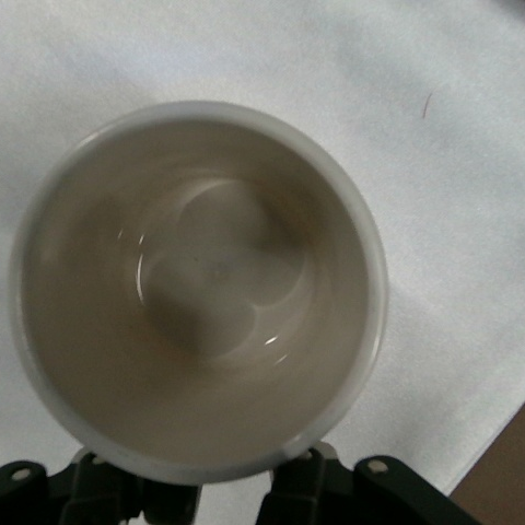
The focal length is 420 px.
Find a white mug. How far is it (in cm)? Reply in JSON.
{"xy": [199, 284], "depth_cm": 17.8}
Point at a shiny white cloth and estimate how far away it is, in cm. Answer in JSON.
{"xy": [450, 104], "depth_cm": 18.3}
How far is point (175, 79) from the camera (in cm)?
18.5
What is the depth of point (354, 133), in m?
0.185
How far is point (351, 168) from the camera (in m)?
0.185
